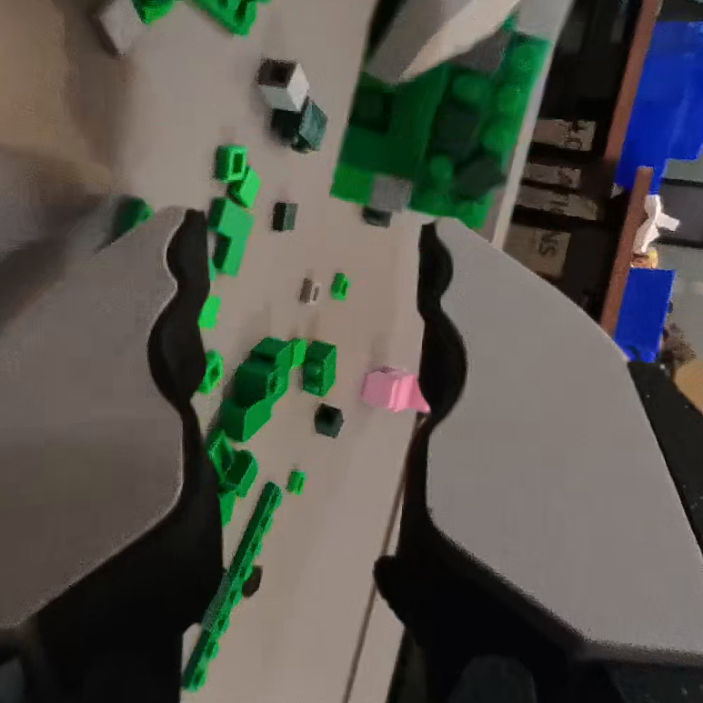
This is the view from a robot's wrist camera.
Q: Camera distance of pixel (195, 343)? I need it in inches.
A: 4.2in.
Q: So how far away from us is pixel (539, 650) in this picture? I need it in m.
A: 0.068m.
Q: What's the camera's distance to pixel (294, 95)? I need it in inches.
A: 6.7in.
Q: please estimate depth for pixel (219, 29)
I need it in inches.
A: 5.8in.
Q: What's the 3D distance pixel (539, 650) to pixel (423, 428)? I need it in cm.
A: 41.0cm.
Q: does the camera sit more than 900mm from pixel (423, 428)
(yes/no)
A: No.
